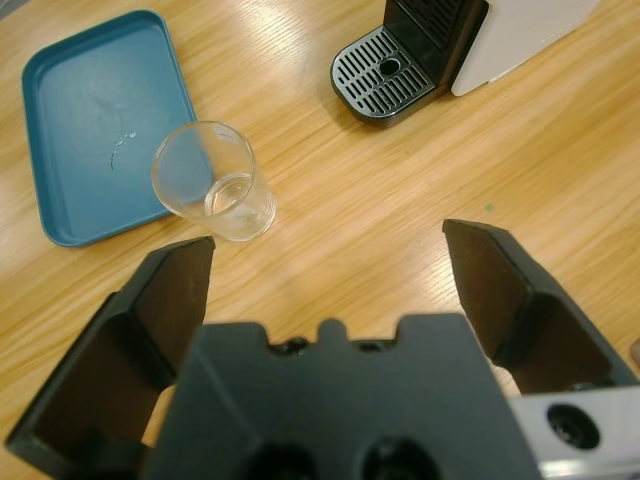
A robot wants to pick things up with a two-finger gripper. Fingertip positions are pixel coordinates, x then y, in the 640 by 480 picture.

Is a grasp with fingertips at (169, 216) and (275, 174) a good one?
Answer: Yes

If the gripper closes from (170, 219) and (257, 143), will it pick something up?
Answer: Yes

